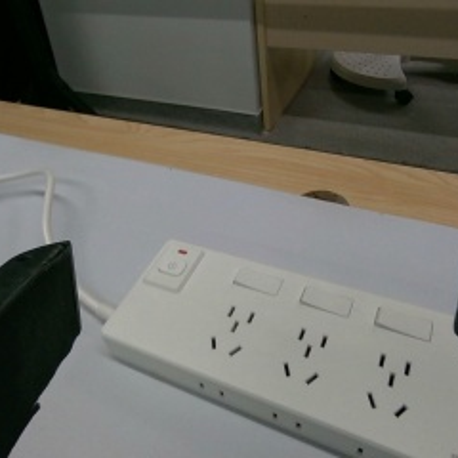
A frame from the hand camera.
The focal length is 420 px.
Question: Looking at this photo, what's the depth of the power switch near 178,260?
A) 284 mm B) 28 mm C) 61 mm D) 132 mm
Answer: A

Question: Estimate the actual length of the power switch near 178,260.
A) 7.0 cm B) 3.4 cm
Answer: B

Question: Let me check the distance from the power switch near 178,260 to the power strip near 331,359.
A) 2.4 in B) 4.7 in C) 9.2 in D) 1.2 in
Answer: B

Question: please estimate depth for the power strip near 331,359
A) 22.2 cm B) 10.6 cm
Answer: A

